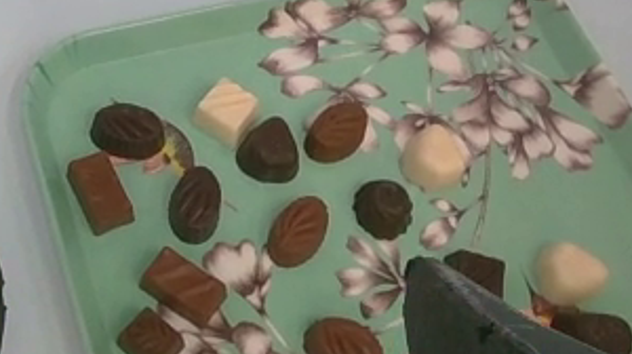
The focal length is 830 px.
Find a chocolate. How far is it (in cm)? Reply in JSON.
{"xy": [93, 180], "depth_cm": 38.0}
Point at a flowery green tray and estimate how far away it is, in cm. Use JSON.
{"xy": [464, 43], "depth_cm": 45.9}
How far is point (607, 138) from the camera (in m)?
0.440
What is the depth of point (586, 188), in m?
0.424
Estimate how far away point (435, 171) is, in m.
0.403
